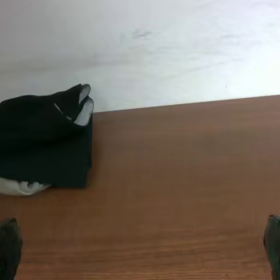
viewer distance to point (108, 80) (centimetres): 61.5
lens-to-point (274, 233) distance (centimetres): 8.7
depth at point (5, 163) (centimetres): 41.7
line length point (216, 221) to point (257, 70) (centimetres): 41.2
